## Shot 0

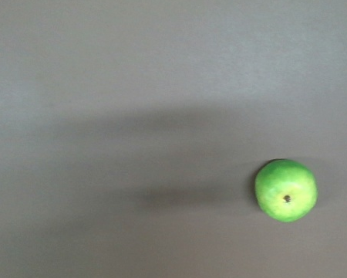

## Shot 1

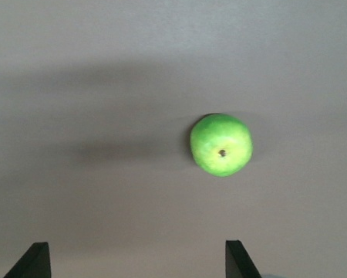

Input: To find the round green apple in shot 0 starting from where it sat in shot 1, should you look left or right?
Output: right
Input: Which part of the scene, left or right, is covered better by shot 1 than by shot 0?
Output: right
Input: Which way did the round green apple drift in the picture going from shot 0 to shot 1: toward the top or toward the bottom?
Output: toward the top
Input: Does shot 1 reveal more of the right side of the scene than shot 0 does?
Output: yes
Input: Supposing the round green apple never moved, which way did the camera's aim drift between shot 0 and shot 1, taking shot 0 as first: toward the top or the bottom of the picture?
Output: the bottom
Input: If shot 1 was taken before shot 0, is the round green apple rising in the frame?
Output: no
